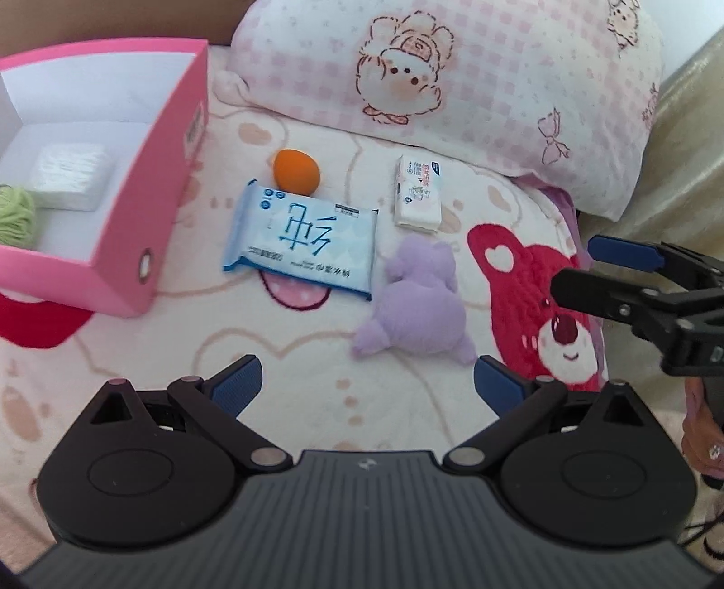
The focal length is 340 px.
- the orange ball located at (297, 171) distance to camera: 27.5 centimetres
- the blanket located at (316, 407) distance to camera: 23.5 centimetres
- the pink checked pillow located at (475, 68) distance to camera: 31.6 centimetres
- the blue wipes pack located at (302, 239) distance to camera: 26.8 centimetres
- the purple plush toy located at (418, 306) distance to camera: 26.0 centimetres
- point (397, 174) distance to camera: 33.3 centimetres
